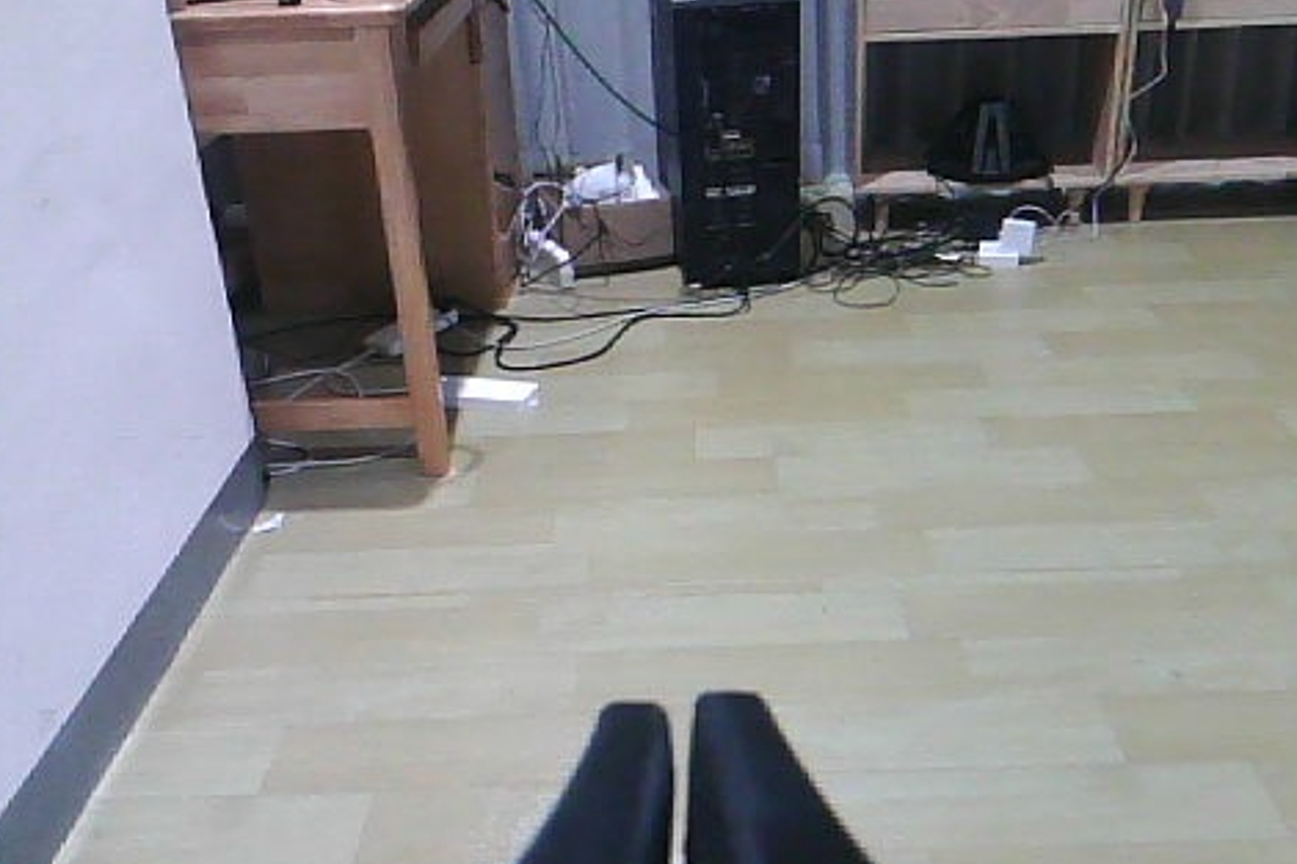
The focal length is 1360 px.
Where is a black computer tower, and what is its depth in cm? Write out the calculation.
Pixel: (721, 23)
Edge pixels: (663, 126), (798, 126)
Span in the image = 798 - 663 = 135 px
Actual span ~ 27.7 cm
Distance from the camera = focal length * actual span / span in the image = 1360 * 27.7 / 135 = 279.1 cm
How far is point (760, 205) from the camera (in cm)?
286.0
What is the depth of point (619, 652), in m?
1.732
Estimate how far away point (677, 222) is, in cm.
292.1
